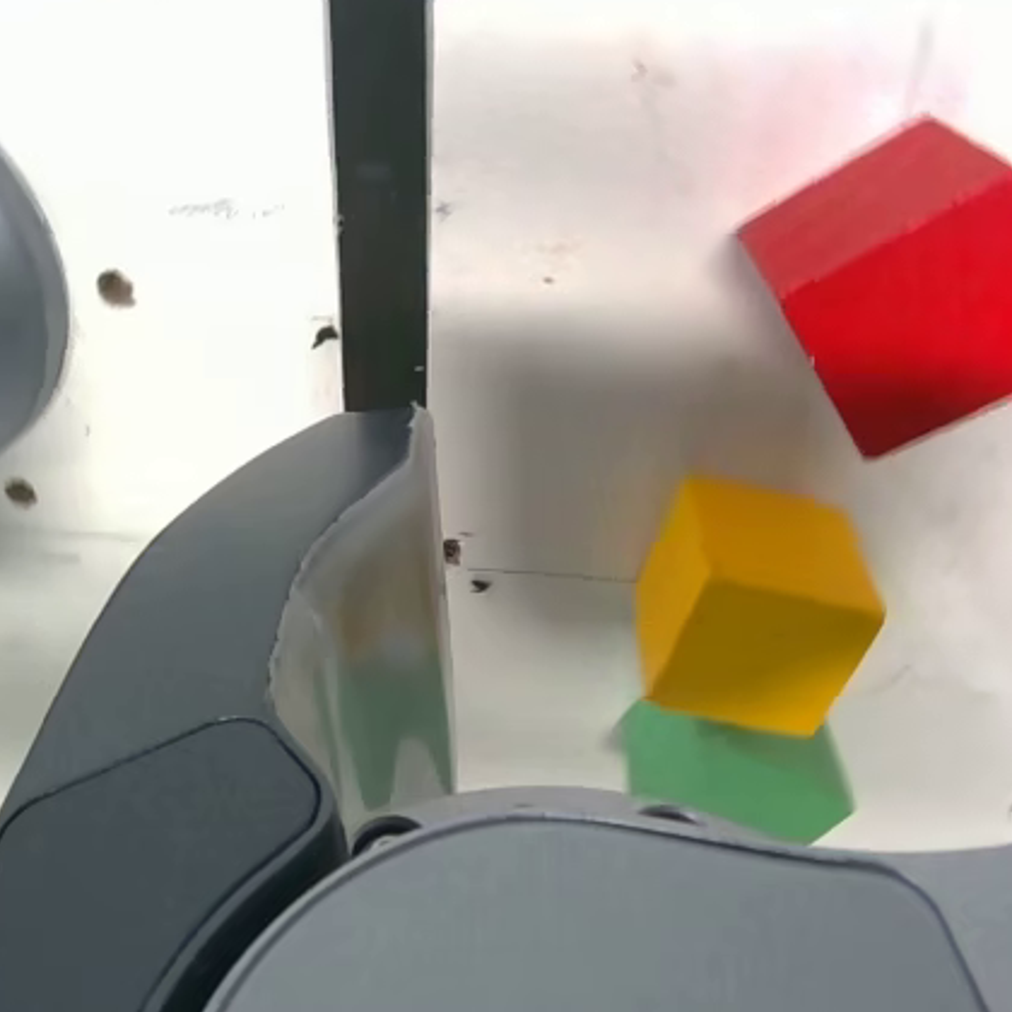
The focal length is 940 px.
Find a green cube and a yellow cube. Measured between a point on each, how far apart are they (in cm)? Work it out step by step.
Green cube: pixel (769, 781), depth ≈ 23.0 cm
Yellow cube: pixel (757, 598), depth ≈ 19.7 cm
Difference across the image ≈ 5.1 cm
Depth difference = 23.0 - 19.7 = 3.3 cm
Distance = √(difference across the image² + depth difference²) = √(5.1² + 3.3²) = 6.1 cm
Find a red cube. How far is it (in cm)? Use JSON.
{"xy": [907, 268], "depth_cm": 15.6}
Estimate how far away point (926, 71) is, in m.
0.173
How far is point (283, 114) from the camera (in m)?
0.189
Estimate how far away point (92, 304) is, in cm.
21.8
